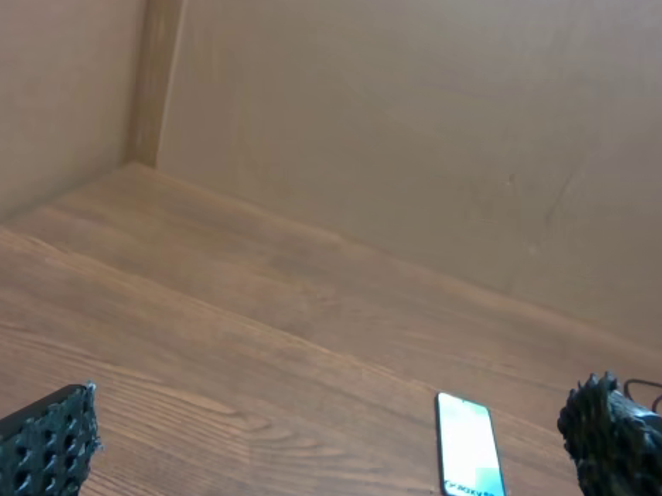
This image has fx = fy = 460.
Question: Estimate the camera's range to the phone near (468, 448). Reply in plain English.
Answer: The camera sees the phone near (468, 448) at a depth of 57 centimeters.

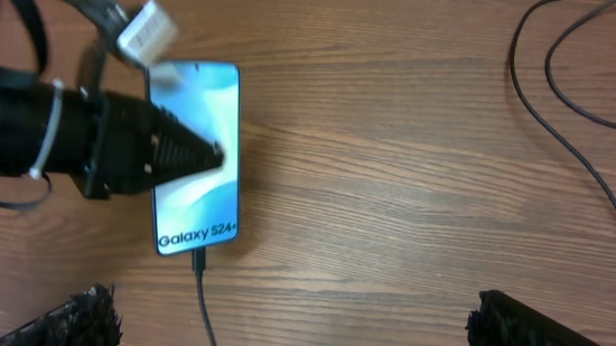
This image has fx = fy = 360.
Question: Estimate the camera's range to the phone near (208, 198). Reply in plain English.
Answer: The camera sees the phone near (208, 198) at a depth of 32 centimeters.

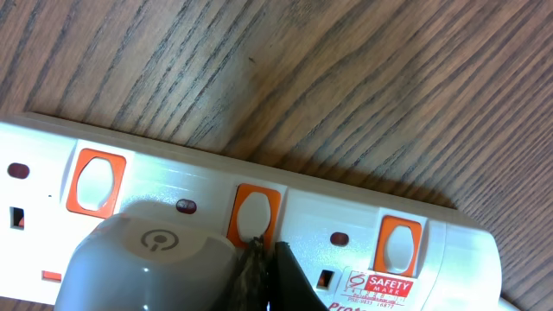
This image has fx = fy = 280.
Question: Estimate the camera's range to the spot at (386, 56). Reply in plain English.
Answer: The camera sees the spot at (386, 56) at a depth of 11 centimeters.

